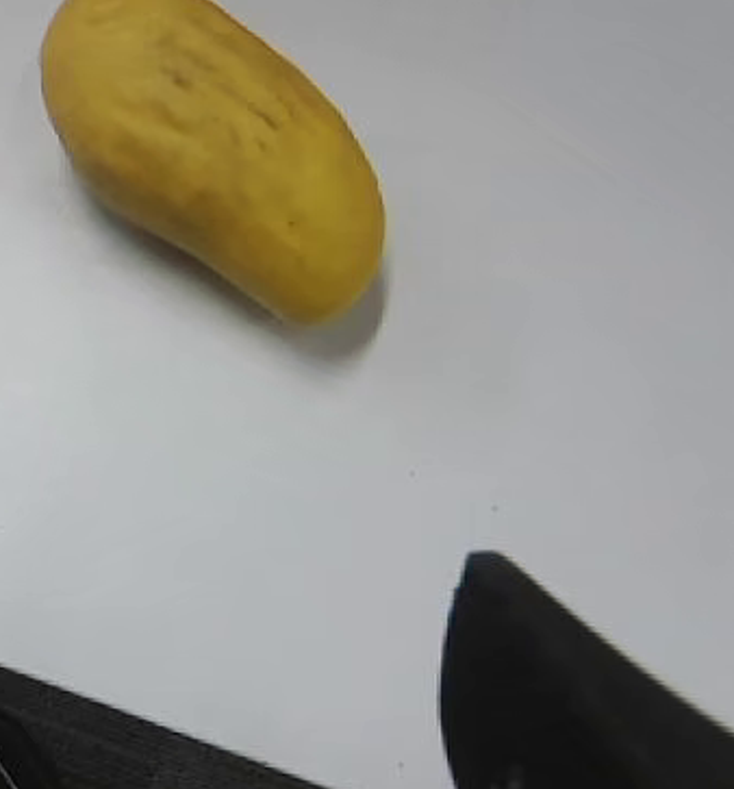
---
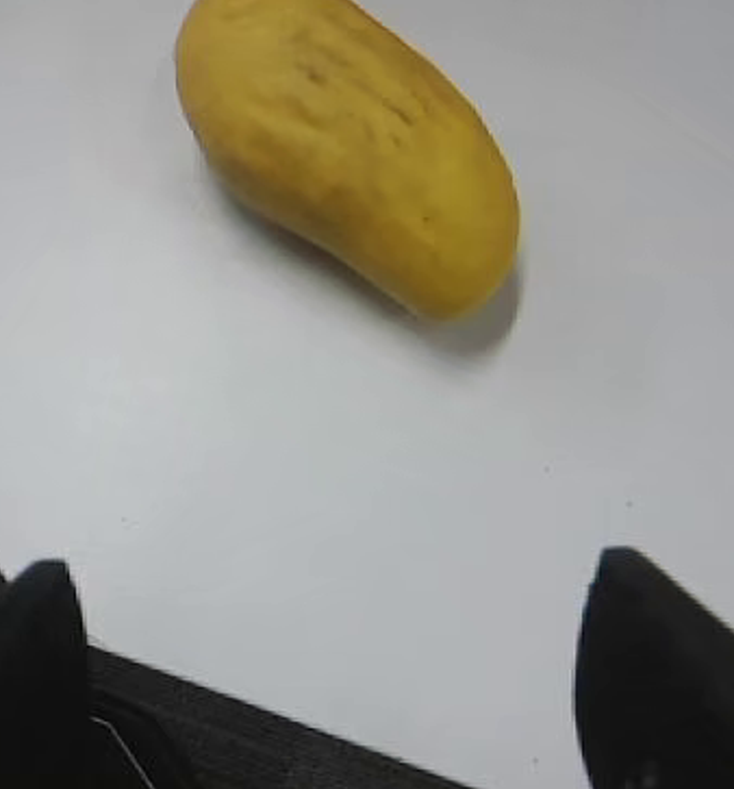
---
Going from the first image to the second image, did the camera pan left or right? left
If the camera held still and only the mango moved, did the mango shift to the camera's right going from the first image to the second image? yes
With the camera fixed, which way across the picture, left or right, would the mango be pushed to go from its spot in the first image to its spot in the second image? right
